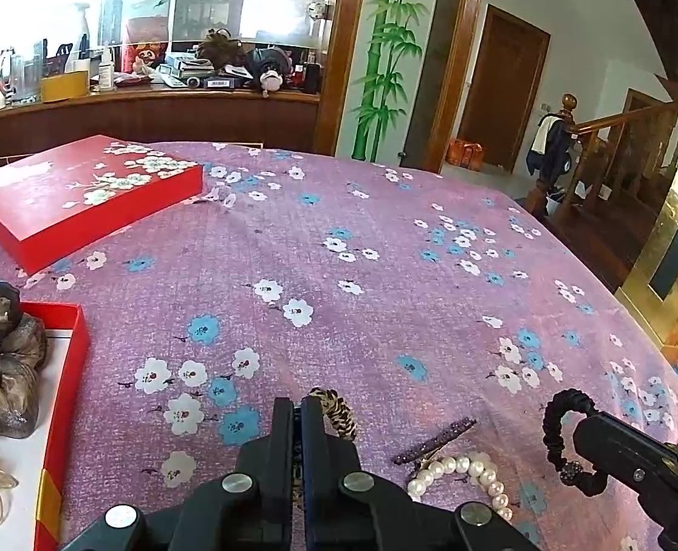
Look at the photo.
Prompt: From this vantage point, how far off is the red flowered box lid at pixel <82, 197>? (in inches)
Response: 11.5 inches

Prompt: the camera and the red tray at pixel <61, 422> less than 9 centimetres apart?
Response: no

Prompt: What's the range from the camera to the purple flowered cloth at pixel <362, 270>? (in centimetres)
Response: 34.1 centimetres

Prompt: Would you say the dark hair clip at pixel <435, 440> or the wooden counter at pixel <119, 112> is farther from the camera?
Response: the wooden counter

